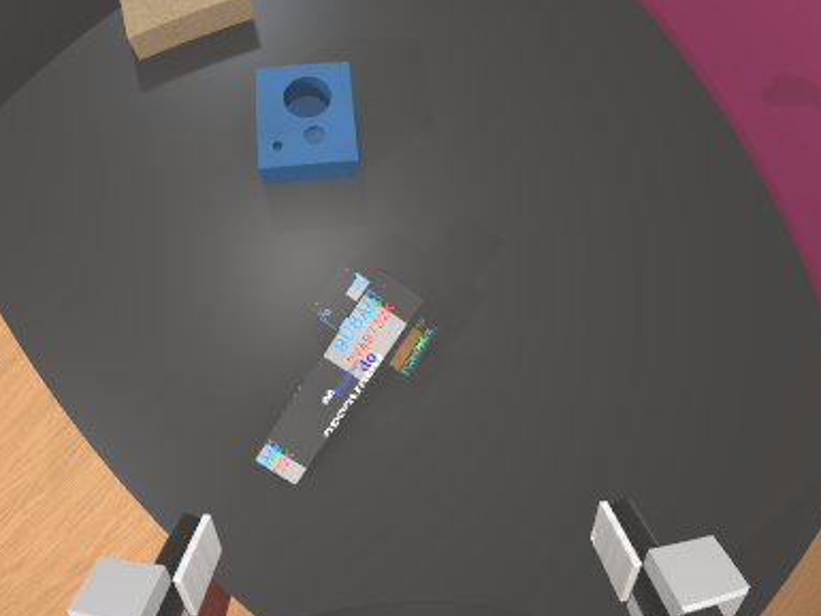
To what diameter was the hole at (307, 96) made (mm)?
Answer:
approx. 39mm
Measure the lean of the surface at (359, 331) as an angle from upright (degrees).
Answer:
approx. 77°
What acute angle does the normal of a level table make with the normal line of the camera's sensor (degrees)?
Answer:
approx. 12°
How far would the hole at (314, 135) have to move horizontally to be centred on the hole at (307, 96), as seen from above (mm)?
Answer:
approx. 36mm
